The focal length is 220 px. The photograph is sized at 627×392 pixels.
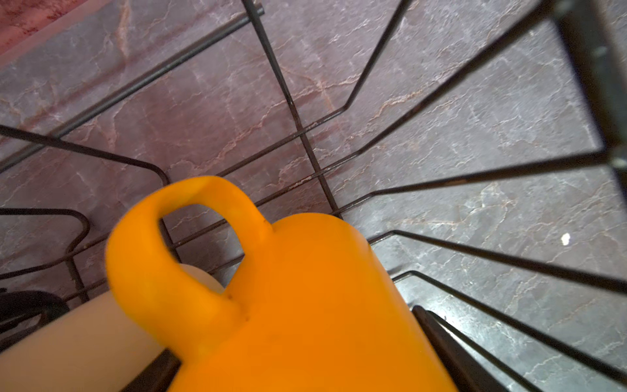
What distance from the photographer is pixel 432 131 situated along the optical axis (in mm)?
151

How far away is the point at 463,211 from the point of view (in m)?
0.152

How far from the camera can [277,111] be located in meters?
0.159

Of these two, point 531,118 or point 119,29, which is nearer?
point 531,118

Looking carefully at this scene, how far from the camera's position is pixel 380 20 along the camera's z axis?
0.150 meters

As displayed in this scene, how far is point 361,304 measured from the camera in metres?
0.061

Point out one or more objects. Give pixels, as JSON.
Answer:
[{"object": "yellow mug", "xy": [305, 305]}]

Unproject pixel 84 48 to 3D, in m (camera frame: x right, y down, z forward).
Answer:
(-0.175, -0.106, 0.169)

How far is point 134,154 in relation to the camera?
17.0 cm

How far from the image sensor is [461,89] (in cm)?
14.8

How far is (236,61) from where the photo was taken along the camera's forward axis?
0.160 metres

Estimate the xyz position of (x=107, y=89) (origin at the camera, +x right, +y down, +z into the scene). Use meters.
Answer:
(-0.157, -0.076, 0.170)

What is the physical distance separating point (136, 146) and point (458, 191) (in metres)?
0.240

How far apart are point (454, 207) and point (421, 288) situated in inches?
2.31

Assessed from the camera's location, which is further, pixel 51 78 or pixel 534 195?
pixel 51 78

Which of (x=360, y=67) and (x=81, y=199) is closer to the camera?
(x=360, y=67)

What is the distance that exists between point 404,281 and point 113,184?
233 mm

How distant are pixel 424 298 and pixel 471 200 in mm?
73
